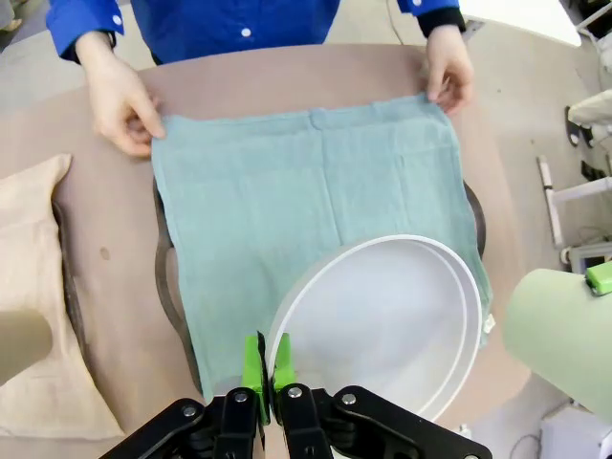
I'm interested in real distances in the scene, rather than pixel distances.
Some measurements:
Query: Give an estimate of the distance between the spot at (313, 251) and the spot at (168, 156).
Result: About 20.3 centimetres, straight-line.
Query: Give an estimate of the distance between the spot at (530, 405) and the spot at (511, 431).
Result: About 18.0 centimetres, straight-line.
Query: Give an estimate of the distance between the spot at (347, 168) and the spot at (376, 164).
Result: About 4.0 centimetres, straight-line.
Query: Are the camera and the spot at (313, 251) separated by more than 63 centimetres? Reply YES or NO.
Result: NO
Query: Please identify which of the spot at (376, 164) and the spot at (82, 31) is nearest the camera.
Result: It's the spot at (82, 31).
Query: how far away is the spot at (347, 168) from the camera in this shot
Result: I'd estimate 42.9 centimetres.
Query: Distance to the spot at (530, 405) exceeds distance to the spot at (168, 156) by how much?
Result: Just about 107.9 centimetres.
